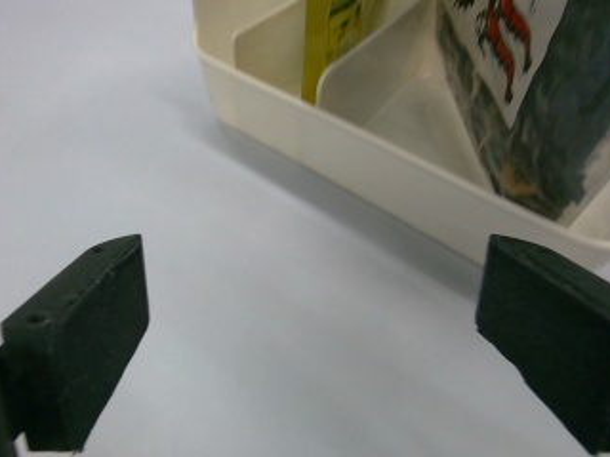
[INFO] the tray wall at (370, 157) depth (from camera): 18.4 cm.
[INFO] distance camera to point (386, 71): 24.1 cm.
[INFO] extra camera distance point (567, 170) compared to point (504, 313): 5.0 cm.
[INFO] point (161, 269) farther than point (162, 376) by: 2.9 cm.
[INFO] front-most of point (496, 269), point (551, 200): Point (496, 269).
